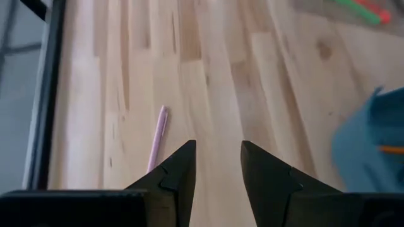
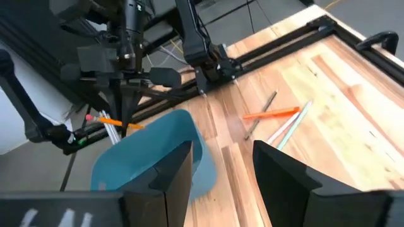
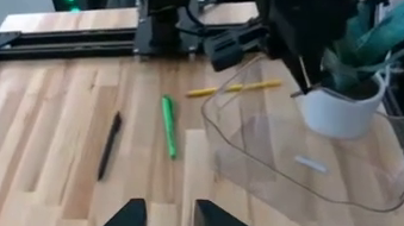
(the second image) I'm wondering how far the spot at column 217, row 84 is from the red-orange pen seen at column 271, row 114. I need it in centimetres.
about 20.9 cm

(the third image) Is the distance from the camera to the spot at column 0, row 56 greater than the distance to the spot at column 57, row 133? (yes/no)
yes

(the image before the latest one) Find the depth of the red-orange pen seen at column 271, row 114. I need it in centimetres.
about 51.3 cm

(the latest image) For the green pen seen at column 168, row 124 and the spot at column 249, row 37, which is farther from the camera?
the green pen seen at column 168, row 124

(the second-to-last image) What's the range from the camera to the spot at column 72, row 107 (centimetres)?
about 301.1 cm

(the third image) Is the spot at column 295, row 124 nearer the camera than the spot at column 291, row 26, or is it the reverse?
the spot at column 291, row 26

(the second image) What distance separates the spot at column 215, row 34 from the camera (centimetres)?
about 260.2 cm

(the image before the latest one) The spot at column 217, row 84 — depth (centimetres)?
about 65.1 cm

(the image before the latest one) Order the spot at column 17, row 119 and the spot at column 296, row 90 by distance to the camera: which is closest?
the spot at column 296, row 90

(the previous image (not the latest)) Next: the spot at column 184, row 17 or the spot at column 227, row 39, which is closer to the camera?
the spot at column 184, row 17

